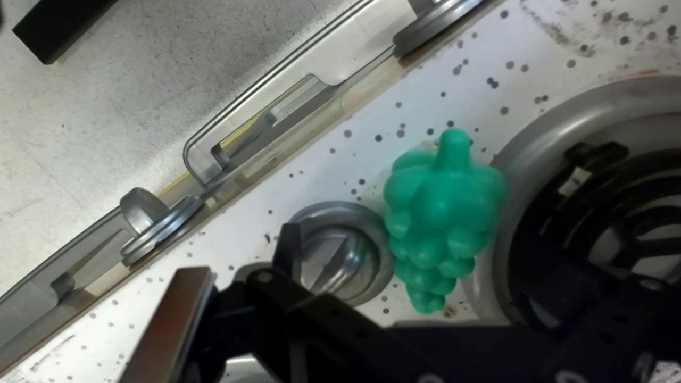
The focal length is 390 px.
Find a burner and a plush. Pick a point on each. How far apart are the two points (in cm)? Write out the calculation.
Burner: pixel (633, 223), depth: about 14.2 cm
Plush: pixel (441, 213), depth: about 13.1 cm
Gap across the image: about 7.3 cm
Depth gap = 14.2 - 13.1 = 1.1 cm
Distance = sqrt(gap across the image^2 + depth gap^2) = sqrt(7.3^2 + 1.1^2) = 7.4 cm
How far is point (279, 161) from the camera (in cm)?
17.1
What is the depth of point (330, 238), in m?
0.163
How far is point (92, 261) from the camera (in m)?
0.343
